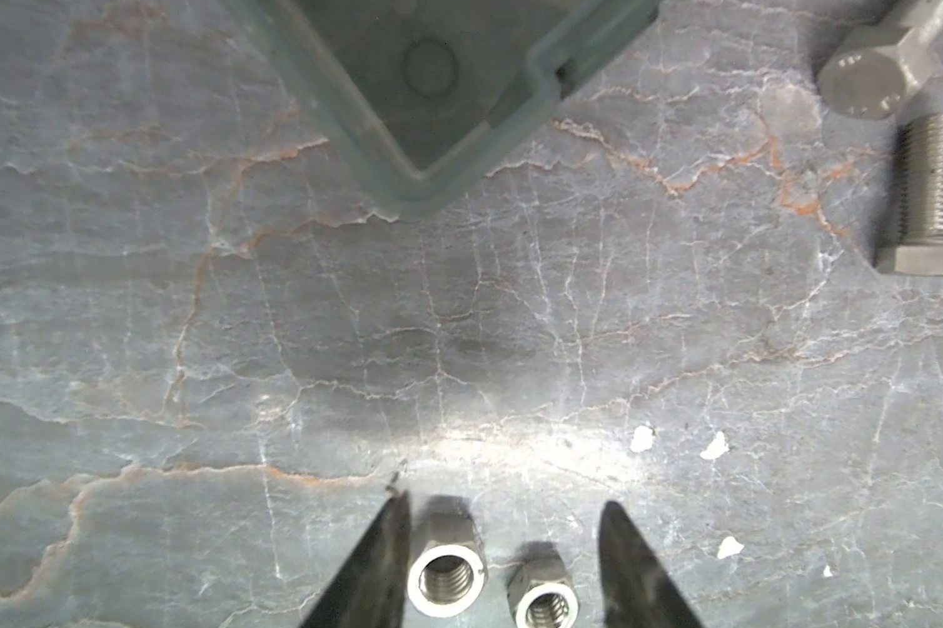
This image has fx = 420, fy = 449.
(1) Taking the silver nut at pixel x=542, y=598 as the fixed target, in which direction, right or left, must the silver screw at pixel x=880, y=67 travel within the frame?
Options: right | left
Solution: left
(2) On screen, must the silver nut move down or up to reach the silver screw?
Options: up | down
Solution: up
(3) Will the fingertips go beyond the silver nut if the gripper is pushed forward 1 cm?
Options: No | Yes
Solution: No
